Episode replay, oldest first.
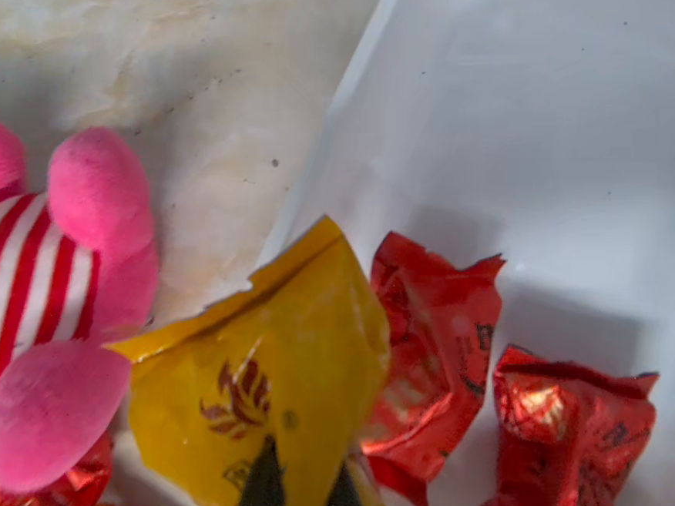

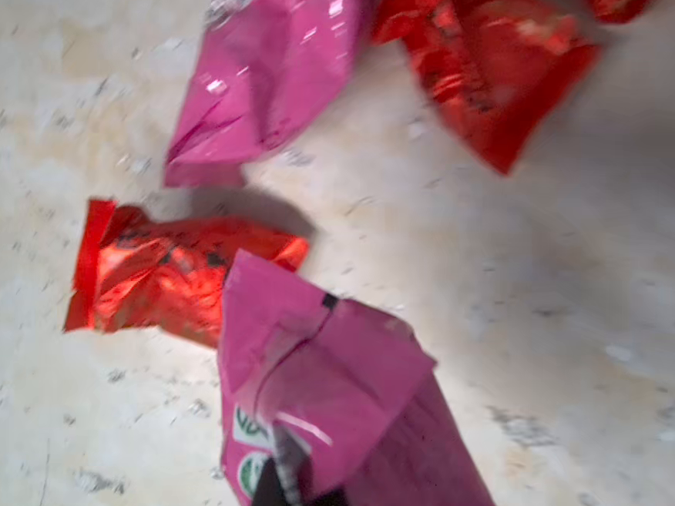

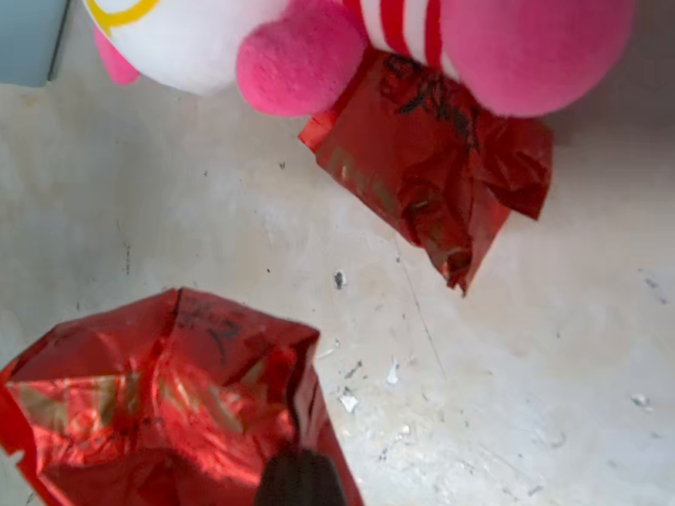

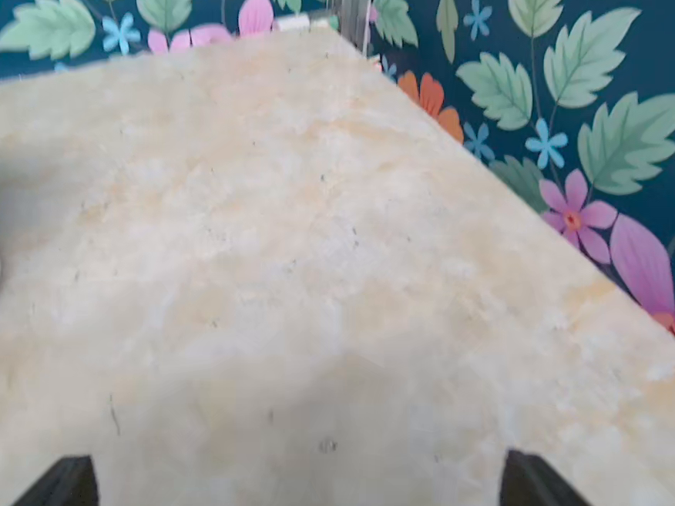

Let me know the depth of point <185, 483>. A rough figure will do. approx. 20 cm
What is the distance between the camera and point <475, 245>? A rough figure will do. approx. 31 cm
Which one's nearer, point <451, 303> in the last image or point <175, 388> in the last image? point <175, 388> in the last image
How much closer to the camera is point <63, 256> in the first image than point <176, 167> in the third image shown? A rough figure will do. 6 cm
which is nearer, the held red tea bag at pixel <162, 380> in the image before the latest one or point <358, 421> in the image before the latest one the held red tea bag at pixel <162, 380> in the image before the latest one
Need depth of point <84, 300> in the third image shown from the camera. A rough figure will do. approx. 28 cm
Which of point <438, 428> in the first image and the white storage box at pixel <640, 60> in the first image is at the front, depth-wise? point <438, 428> in the first image
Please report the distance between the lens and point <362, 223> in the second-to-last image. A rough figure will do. approx. 20 cm
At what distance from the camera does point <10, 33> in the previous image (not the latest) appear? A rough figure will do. approx. 23 cm
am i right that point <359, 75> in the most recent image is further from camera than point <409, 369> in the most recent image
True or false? true
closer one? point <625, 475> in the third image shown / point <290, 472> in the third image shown point <290, 472> in the third image shown
